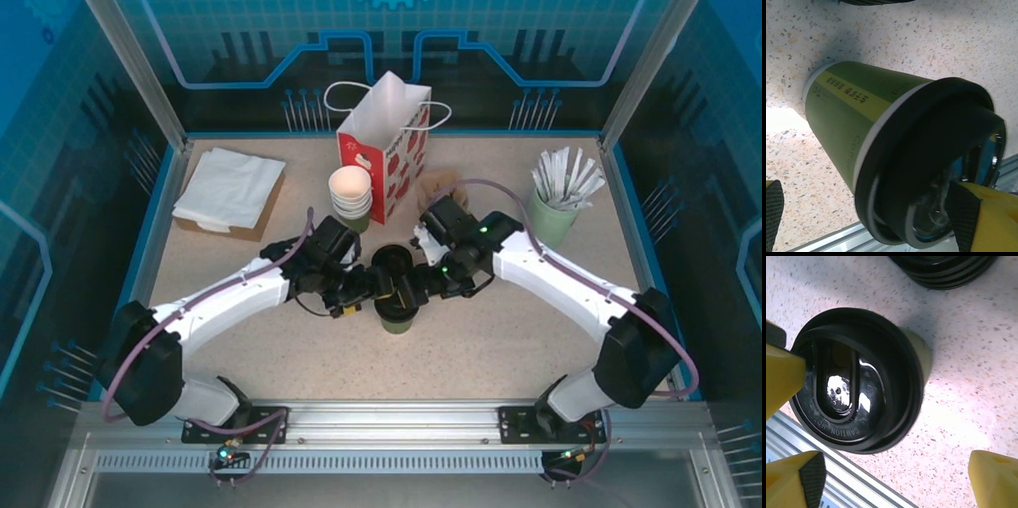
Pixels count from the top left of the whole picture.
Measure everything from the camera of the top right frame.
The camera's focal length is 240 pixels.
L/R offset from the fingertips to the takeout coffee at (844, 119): 11 mm to the left
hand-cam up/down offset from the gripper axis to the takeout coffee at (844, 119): 14 mm up
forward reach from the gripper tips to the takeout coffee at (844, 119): 33 mm
